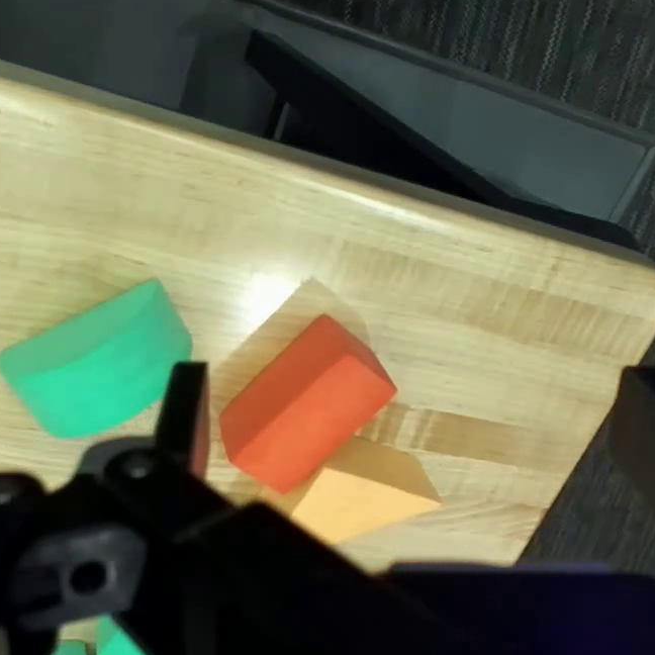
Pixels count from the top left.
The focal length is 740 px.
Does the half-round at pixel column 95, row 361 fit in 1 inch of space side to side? No
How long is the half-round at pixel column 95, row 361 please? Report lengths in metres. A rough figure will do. 0.08 metres, roughly.
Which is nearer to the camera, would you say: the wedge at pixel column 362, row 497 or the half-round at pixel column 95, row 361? The nearer one is the half-round.
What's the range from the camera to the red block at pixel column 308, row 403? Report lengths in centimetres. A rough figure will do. Looks like 33 centimetres.
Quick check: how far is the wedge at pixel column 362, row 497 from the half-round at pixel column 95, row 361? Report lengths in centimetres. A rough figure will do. 15 centimetres or so.
